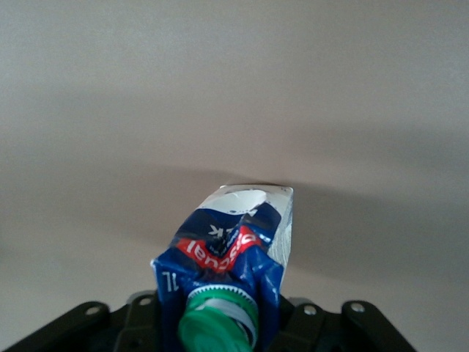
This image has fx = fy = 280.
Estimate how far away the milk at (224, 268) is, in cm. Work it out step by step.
True size ≈ 5.2 cm
Edge pixels: (152, 268), (285, 268)
Apparent size = 285 - 152 = 133 px
Depth = focal length * true size / apparent size = 280 * 5.2 / 133 = 10.9 cm
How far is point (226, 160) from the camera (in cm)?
28.4
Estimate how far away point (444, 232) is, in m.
0.268
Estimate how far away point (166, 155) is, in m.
0.294
